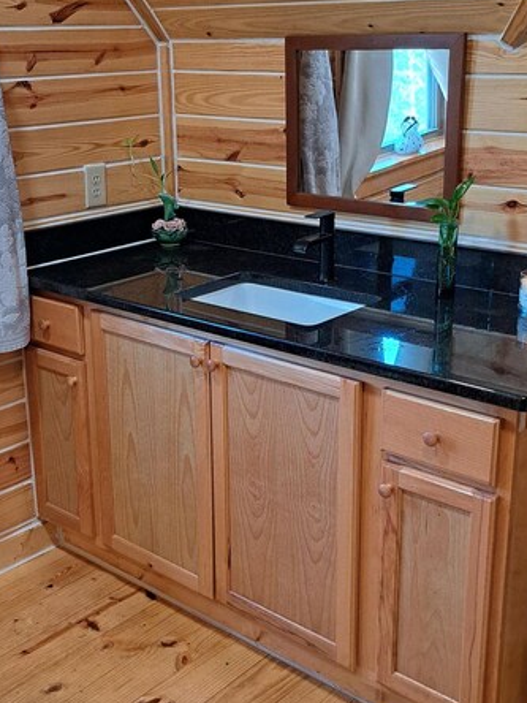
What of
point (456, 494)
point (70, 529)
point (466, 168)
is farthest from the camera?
point (70, 529)

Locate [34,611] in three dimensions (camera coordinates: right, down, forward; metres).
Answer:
(-0.61, 0.69, 2.65)

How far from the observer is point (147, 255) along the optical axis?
2.90 m

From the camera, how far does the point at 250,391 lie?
224 cm

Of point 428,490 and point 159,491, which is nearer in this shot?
point 428,490

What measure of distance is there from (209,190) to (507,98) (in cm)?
99

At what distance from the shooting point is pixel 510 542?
6.22 ft

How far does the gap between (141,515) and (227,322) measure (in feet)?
2.13

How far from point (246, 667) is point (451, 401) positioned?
941 mm

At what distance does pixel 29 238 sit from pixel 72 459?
2.01 ft

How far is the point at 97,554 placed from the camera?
2846 mm

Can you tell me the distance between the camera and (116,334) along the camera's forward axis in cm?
249

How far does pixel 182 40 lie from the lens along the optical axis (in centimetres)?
288

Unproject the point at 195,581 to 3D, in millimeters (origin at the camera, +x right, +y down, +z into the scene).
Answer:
(-172, 576, 2517)

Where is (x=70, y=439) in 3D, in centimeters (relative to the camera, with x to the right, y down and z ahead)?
(-52, 24, 270)

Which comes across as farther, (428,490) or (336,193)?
(336,193)

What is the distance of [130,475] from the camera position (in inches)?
102

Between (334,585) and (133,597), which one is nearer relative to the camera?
(334,585)

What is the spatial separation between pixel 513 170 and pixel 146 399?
1027 mm

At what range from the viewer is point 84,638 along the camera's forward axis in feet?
8.30

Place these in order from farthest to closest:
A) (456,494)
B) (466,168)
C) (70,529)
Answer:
(70,529), (466,168), (456,494)

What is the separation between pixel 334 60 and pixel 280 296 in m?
0.62

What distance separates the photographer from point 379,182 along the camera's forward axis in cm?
254
